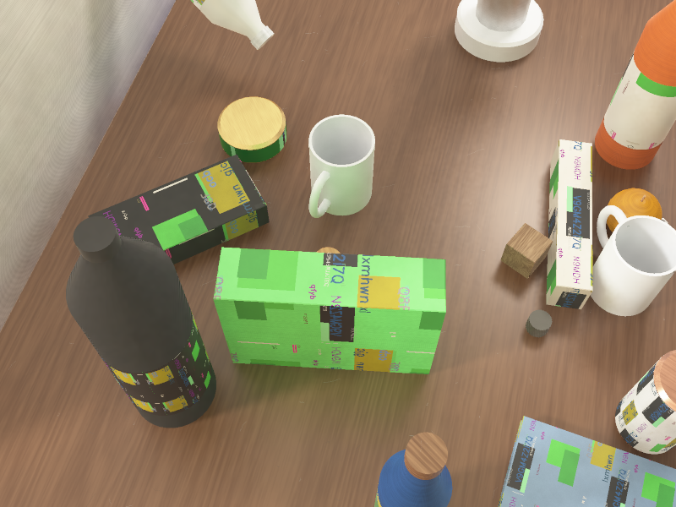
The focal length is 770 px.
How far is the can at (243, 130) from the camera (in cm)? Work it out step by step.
Real span ≈ 8.2 cm
Endpoints: (219, 134), (285, 125)
Apparent span = √((285 - 219)² + (134 - 125)²) = 67 px
Depth = focal length × real span / apparent span = 770 × 8.2 / 67 = 94.2 cm
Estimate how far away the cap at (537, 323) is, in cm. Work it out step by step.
Real span ≈ 2.9 cm
Endpoints: (532, 335), (544, 311)
Apparent span = √((544 - 532)² + (335 - 311)²) = 27 px
Depth = focal length × real span / apparent span = 770 × 2.9 / 27 = 82.7 cm
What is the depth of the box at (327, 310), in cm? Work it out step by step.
Real span ≈ 21.0 cm
Endpoints: (214, 304), (444, 317)
Apparent span = √((444 - 214)² + (317 - 304)²) = 230 px
Depth = focal length × real span / apparent span = 770 × 21.0 / 230 = 70.3 cm
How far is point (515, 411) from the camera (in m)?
0.804
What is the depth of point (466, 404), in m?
0.808
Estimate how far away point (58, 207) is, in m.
1.022
